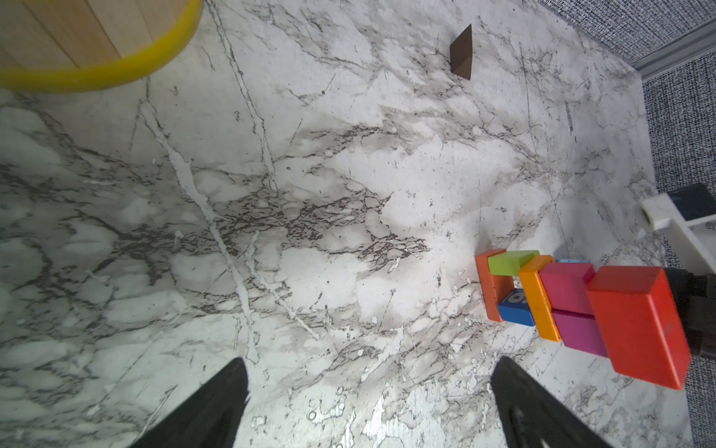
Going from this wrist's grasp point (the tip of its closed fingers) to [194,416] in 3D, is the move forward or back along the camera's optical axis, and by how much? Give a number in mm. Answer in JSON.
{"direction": "back", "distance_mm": 28}

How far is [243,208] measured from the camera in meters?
0.161

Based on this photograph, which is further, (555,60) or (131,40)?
(555,60)

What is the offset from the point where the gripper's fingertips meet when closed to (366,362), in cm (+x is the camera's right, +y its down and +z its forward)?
(-0.1, 4.1, 9.2)

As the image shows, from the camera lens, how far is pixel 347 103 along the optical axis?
7.94 inches

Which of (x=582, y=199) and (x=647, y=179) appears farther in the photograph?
(x=647, y=179)

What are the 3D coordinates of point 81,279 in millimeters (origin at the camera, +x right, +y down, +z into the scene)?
(-144, 23, 125)

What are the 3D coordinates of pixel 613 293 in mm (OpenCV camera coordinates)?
(146, 35, 149)

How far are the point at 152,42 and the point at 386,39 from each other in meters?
0.174

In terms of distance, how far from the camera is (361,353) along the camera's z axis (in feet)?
0.609

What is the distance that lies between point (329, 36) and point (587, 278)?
0.830ft

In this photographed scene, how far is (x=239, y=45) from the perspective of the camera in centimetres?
17.0

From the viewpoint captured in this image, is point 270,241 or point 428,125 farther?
point 428,125

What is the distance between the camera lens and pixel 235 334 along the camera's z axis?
0.152 meters

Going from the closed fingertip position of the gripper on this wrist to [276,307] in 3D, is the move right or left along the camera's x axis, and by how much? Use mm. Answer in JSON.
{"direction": "left", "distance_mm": 59}

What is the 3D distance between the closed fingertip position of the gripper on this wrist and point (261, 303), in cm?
9.5

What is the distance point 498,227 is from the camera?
266 mm

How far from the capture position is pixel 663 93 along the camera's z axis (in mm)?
515

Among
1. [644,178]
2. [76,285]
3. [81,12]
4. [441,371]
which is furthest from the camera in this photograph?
[644,178]

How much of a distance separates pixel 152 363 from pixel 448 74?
0.317 meters

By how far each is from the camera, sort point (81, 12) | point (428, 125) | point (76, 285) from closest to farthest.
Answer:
point (81, 12) < point (76, 285) < point (428, 125)

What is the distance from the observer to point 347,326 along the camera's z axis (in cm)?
18.3

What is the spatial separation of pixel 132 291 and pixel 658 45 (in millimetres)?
856

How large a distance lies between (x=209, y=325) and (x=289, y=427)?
79mm

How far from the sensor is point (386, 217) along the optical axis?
0.679ft

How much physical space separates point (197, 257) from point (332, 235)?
0.085 metres

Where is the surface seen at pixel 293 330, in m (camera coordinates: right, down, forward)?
(-0.050, 0.062, 0.166)
